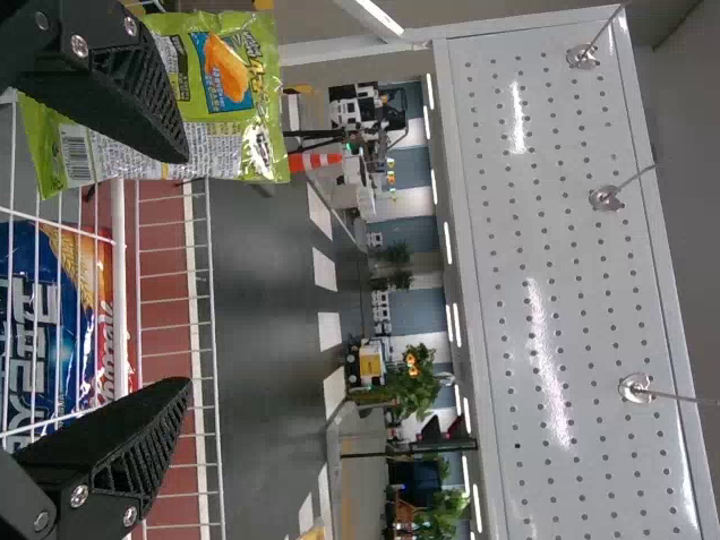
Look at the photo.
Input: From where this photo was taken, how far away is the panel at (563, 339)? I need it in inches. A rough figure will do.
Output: 16 inches.
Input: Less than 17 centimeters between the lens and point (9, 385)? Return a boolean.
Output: false
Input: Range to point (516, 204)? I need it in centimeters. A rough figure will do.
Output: 43 centimeters or so.
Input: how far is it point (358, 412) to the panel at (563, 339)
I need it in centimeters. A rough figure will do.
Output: roughly 648 centimeters
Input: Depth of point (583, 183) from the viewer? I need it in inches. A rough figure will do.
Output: It's about 17 inches away.
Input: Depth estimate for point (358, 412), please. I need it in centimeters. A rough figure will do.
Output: It's about 656 centimeters away.
